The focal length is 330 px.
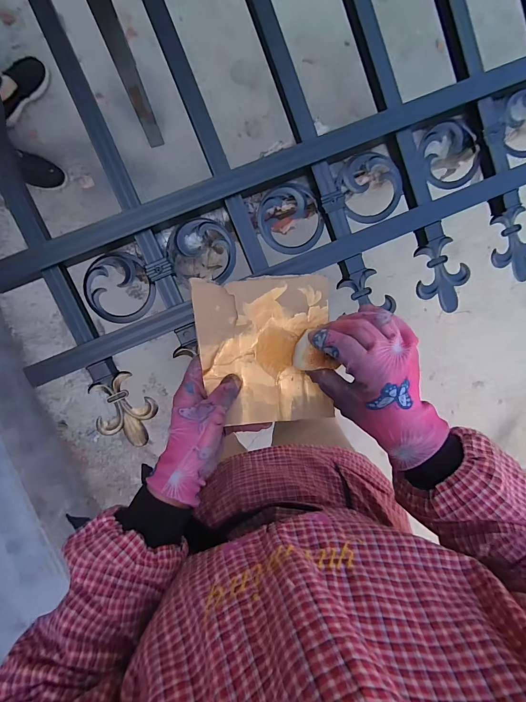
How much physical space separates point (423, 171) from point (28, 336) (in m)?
1.242

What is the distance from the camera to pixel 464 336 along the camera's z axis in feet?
4.300

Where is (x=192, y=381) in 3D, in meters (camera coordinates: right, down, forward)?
(-0.072, 0.031, 0.336)

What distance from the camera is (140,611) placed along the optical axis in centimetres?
27.3

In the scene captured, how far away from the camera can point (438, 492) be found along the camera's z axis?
0.937ft

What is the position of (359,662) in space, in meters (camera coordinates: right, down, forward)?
(0.046, 0.147, 0.156)

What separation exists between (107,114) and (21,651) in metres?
1.338

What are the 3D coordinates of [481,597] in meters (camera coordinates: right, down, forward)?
(0.153, 0.172, 0.231)

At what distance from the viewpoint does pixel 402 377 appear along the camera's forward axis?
274 mm

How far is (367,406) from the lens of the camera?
0.932 feet

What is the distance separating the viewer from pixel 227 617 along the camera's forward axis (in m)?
0.213

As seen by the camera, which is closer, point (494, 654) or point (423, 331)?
point (494, 654)

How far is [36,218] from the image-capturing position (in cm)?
44.6

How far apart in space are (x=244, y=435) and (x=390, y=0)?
1.611m

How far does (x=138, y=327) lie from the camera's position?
47.7 centimetres

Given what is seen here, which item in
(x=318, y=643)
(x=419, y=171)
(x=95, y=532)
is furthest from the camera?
(x=419, y=171)

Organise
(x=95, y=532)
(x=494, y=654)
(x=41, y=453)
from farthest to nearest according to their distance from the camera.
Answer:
(x=41, y=453), (x=95, y=532), (x=494, y=654)

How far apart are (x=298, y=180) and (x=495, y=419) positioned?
4.449 feet

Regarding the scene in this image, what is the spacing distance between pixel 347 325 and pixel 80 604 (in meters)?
0.315

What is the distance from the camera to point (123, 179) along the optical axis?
1.472 ft

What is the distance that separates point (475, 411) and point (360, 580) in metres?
1.371

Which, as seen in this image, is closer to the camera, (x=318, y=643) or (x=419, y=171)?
(x=318, y=643)

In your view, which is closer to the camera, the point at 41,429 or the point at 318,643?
the point at 318,643
